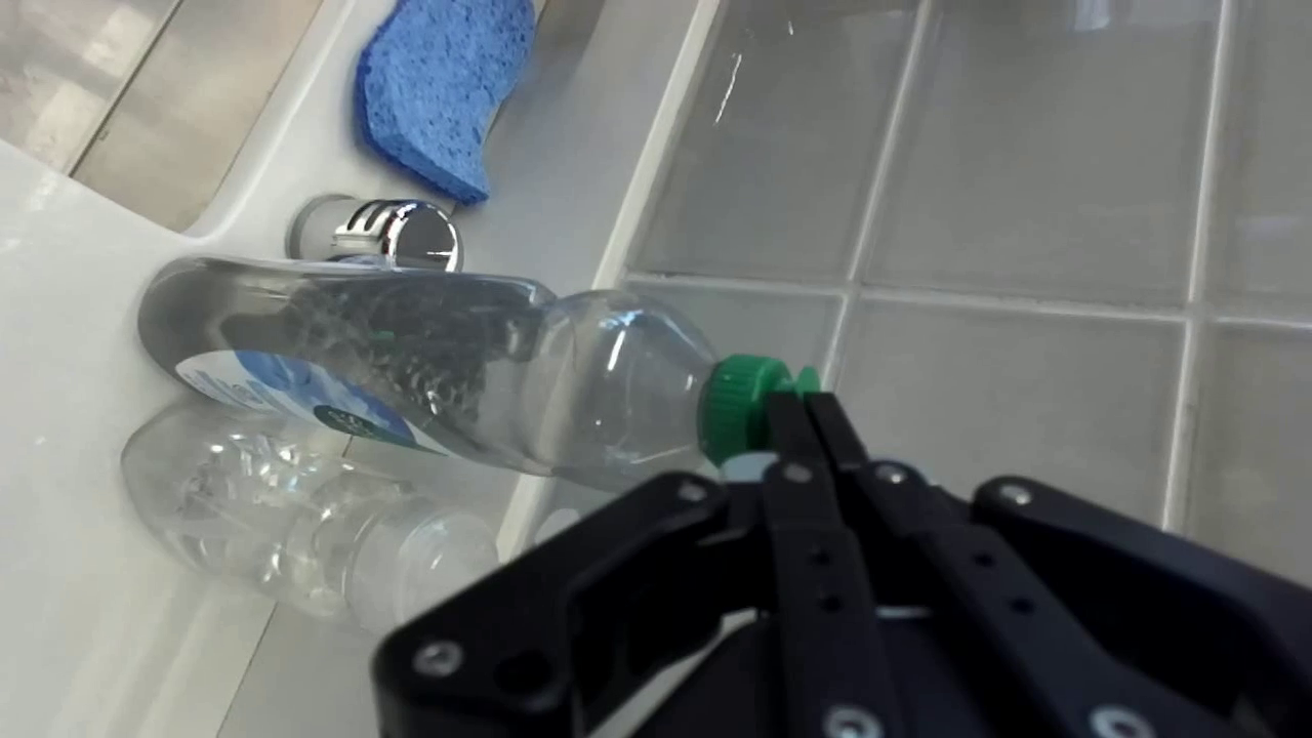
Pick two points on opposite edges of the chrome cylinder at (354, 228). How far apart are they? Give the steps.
Actual size ≈ 6.5 cm
Edge pixels: (293, 224), (459, 237)
Size in the image = √((459 - 293)² + (237 - 224)²) = 167 px
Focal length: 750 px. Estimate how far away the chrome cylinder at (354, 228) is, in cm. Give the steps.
Depth = focal length × actual size / size in the image = 750 × 6.5 / 167 = 29.2 cm
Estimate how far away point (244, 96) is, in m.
0.336
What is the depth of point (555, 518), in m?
0.283
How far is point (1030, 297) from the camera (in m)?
0.243
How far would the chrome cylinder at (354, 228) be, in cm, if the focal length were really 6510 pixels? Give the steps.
Depth = focal length × actual size / size in the image = 6510 × 6.5 / 167 = 253.4 cm
